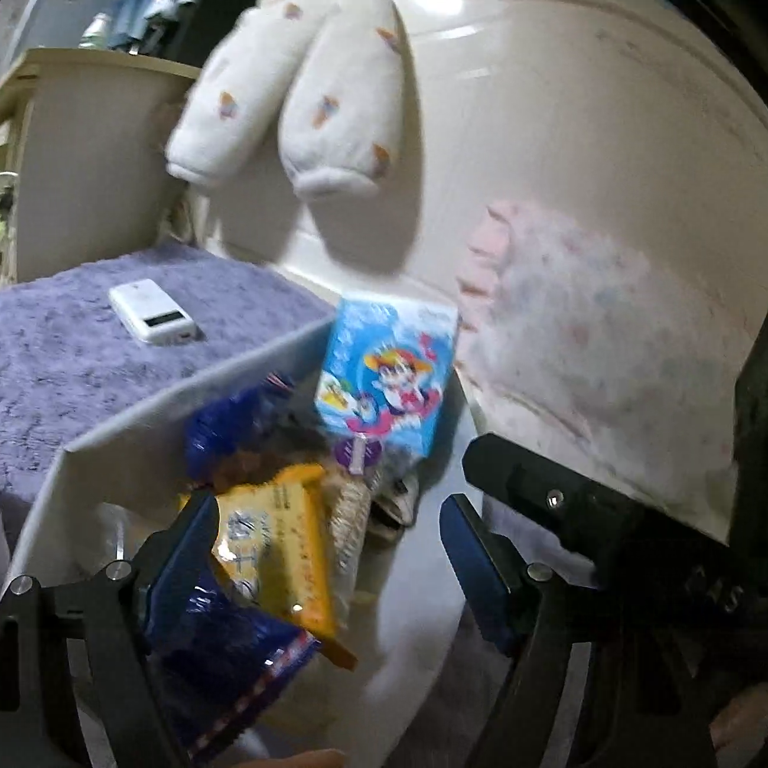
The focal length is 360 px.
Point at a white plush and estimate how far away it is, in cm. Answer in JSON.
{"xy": [293, 103], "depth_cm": 35.5}
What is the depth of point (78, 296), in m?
0.368
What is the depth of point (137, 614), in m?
0.060
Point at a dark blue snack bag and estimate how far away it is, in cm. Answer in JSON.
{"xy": [217, 644], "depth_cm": 9.9}
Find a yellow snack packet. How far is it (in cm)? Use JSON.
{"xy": [276, 544], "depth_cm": 14.1}
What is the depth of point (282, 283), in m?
0.509
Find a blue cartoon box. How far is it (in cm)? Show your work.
Pixel: (387, 378)
Edges: (324, 357), (444, 388)
Size in the image = sqrt((444 - 324)**2 + (388 - 357)**2) = 124 px
Physical size ~ 8.0 cm
Distance = focal length * physical size / size in the image = 360 * 8.0 / 124 = 23.2 cm
